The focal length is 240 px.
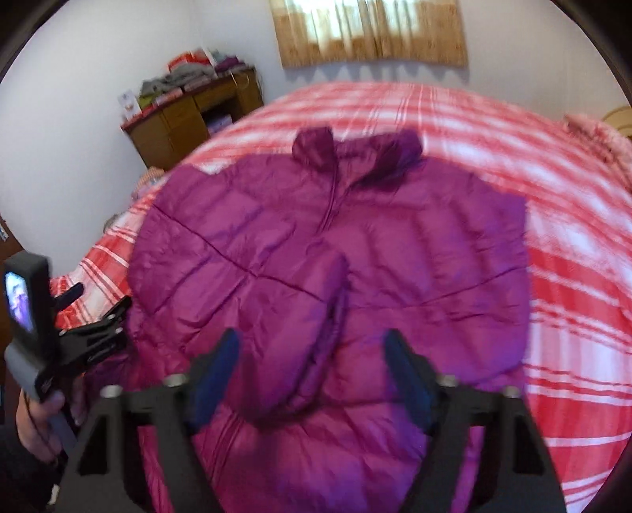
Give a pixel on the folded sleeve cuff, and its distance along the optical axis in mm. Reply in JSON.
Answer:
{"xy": [316, 315], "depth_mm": 135}

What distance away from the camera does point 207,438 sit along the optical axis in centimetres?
12.1

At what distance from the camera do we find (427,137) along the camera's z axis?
36.5cm

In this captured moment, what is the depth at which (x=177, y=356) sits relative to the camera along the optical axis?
15.6cm

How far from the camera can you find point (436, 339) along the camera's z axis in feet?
0.436

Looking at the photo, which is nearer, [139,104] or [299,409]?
[299,409]

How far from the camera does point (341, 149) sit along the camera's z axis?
0.331m

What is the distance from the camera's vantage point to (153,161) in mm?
1469

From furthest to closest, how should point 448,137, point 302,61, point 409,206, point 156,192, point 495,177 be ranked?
point 302,61
point 156,192
point 448,137
point 495,177
point 409,206

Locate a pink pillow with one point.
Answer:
[596, 133]

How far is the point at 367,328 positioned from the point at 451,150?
0.364 m

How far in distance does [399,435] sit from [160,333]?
184 mm

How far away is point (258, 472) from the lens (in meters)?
0.102

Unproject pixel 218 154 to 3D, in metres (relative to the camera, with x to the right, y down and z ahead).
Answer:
(-0.205, -0.267, 0.486)

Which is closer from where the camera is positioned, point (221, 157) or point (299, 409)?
point (299, 409)

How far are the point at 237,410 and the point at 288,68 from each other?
234.8cm

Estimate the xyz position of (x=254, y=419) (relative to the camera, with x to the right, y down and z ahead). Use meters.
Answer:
(-0.032, 0.092, 0.125)

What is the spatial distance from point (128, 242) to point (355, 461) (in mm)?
433

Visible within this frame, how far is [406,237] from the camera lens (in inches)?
7.05

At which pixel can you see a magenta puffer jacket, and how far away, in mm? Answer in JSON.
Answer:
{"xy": [395, 245], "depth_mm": 177}
